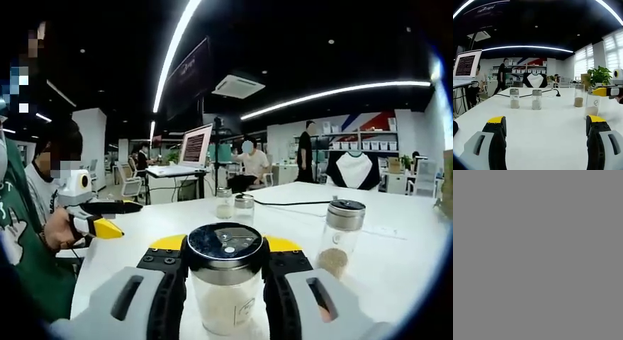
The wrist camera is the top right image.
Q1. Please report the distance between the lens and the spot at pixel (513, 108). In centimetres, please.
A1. 32.7 centimetres

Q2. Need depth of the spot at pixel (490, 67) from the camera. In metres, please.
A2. 4.756 metres

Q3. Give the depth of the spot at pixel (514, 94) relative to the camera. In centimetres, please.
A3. 32.1 centimetres

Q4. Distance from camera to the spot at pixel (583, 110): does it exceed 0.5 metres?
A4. nope

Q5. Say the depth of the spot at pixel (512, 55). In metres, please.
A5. 4.807 metres

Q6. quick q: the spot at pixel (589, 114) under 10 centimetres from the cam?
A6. nope

